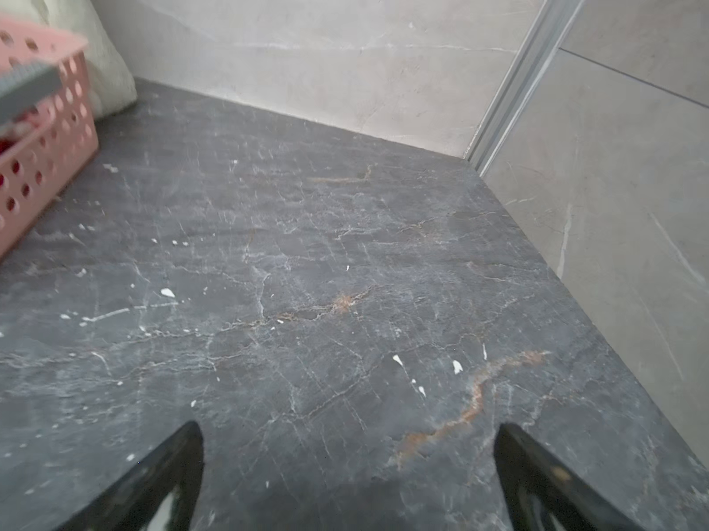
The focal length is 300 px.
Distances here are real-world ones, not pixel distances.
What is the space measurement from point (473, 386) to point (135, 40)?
55.5 centimetres

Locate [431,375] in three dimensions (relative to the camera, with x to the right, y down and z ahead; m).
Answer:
(0.054, 0.072, 0.210)

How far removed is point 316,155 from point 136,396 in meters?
0.309

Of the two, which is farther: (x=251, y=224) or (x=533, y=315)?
(x=533, y=315)

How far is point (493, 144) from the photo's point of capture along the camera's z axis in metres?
0.525

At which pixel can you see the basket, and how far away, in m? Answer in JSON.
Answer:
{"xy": [15, 184], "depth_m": 0.179}

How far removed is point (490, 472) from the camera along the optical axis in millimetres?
176

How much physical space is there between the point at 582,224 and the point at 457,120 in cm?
25.0

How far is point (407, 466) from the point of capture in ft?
0.543

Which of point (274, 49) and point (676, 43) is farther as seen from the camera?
point (274, 49)

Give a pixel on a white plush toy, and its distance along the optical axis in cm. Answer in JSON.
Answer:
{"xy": [101, 69], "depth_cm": 27.0}

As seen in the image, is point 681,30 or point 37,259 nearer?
point 37,259

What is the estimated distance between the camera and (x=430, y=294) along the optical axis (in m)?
0.266

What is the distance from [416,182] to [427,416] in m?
0.303

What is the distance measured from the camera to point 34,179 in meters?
0.194

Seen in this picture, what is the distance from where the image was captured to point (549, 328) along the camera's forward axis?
28.4cm

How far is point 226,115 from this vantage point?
388 mm

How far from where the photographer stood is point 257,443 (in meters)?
0.153

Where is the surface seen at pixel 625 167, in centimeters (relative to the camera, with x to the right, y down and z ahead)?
(31.5, -10.7, 34.5)
